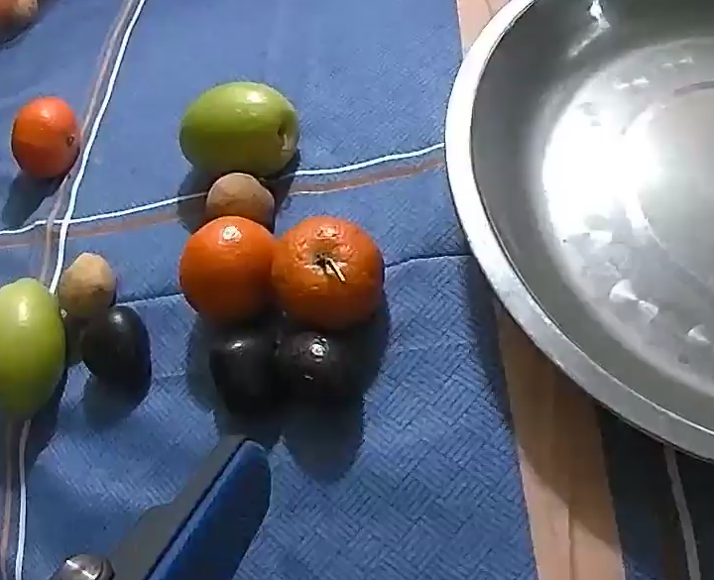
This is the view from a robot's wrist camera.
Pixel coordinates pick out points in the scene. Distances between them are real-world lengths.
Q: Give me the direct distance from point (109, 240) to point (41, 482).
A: Approx. 10.4 centimetres.
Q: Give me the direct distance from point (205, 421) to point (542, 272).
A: Approx. 12.3 centimetres.
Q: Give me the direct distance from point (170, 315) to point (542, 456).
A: Approx. 14.3 centimetres.
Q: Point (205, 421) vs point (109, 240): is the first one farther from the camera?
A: No.
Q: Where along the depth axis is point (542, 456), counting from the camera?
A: Approx. 16.8 centimetres.
